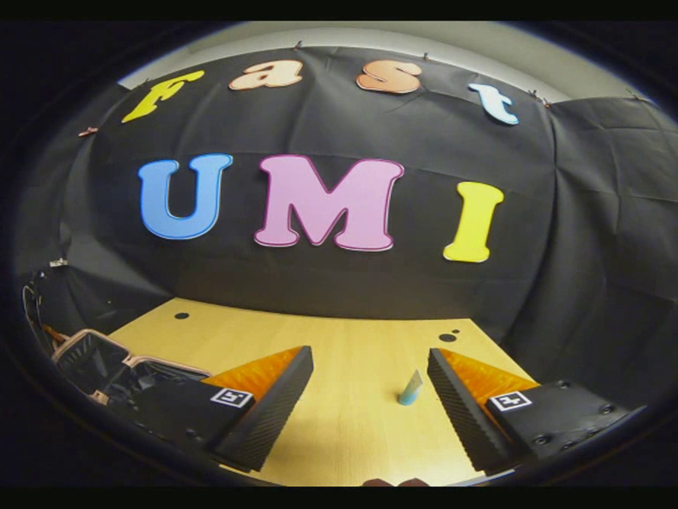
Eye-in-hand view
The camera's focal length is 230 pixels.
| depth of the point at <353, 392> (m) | 0.397 |
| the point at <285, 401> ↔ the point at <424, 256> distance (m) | 0.627 |
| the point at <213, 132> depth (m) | 0.504 |
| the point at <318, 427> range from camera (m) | 0.285 |
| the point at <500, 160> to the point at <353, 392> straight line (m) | 0.858 |
